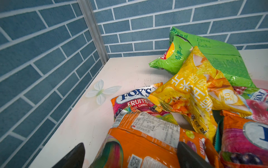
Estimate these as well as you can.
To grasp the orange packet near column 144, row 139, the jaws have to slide right.
